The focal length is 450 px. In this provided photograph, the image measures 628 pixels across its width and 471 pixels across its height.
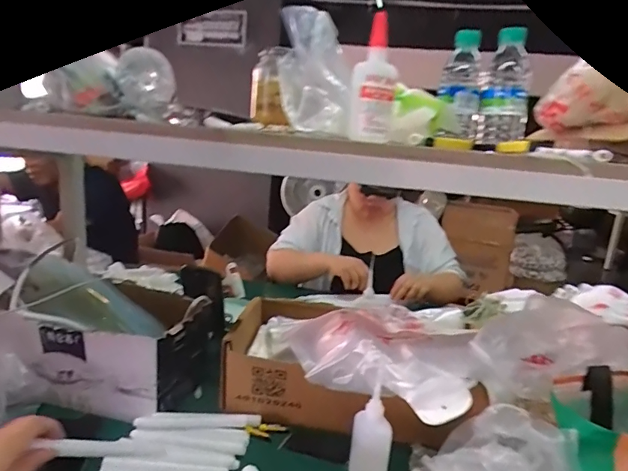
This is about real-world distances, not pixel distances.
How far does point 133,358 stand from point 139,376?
30 millimetres

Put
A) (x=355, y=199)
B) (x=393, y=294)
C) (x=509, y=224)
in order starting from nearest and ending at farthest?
(x=393, y=294), (x=355, y=199), (x=509, y=224)

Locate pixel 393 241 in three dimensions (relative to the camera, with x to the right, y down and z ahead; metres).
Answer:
(0.242, 0.019, 1.348)

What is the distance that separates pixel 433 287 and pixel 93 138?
0.851 m

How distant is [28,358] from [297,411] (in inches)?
16.19

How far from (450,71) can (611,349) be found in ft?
1.341

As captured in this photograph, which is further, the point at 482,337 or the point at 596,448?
the point at 482,337

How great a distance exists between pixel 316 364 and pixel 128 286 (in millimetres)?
456

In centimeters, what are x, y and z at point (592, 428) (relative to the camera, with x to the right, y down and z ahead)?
(28.6, 19.8, 44.8)

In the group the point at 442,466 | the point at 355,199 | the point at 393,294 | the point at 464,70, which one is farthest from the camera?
the point at 355,199

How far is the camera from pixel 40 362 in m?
0.682

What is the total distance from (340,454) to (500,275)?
7.171ft

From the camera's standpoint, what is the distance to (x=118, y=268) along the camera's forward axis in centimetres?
107.4

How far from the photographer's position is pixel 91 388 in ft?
2.212

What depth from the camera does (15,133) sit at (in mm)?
540

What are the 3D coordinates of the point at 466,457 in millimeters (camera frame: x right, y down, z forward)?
(178, 260, 513)

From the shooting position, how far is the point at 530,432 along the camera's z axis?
18.43 inches

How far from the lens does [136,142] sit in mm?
548

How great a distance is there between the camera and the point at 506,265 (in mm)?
2536

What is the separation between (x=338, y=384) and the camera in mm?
596

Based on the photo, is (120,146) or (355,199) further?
(355,199)

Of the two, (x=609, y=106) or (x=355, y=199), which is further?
(x=355, y=199)

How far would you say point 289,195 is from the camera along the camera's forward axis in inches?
97.88
